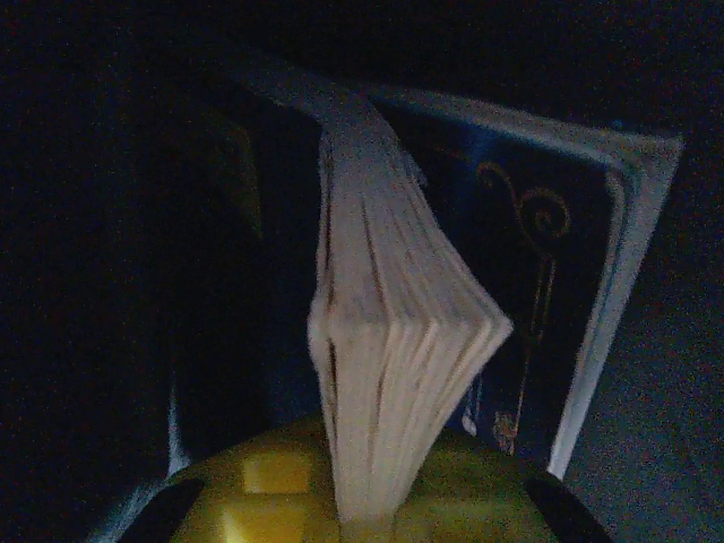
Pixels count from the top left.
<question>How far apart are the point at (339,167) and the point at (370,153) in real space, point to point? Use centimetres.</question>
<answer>0.7 cm</answer>
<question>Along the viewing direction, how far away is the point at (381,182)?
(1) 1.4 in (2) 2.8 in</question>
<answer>(2) 2.8 in</answer>
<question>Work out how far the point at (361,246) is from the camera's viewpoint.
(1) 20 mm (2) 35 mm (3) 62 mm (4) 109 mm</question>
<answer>(3) 62 mm</answer>
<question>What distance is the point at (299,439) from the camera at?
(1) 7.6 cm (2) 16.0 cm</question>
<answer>(1) 7.6 cm</answer>
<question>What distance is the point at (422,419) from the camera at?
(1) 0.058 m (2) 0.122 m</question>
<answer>(1) 0.058 m</answer>
